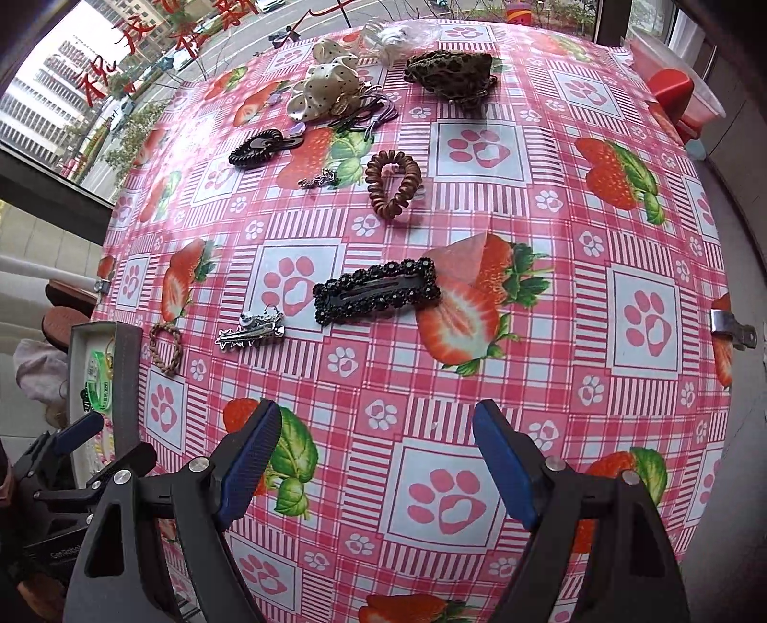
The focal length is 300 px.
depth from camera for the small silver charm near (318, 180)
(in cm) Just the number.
21.3

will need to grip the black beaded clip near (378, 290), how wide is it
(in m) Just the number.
0.029

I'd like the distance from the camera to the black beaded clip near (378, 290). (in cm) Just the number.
17.7

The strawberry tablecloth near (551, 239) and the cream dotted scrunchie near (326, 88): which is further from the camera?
cream dotted scrunchie

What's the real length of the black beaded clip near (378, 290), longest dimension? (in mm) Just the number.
80

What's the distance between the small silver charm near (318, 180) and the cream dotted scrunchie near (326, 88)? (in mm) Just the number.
106

